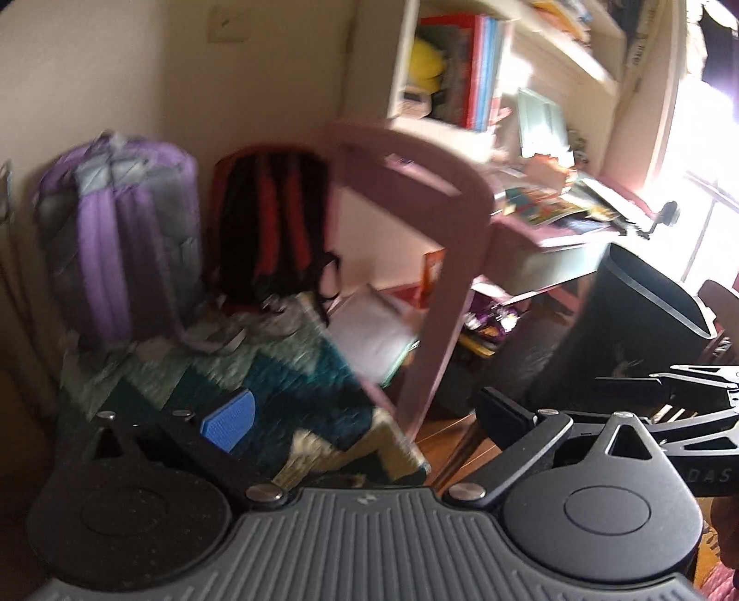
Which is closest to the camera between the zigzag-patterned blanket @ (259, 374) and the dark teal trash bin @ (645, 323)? the dark teal trash bin
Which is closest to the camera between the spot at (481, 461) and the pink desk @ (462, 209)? the pink desk @ (462, 209)
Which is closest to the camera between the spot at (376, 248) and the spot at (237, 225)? the spot at (237, 225)
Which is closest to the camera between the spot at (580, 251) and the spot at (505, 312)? the spot at (580, 251)
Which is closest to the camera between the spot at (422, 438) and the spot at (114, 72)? the spot at (114, 72)
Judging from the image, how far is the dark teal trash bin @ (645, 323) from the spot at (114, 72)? 1005 mm
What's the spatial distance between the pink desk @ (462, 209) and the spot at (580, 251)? 230 mm
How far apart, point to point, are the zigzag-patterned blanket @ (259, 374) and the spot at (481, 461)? 743 mm
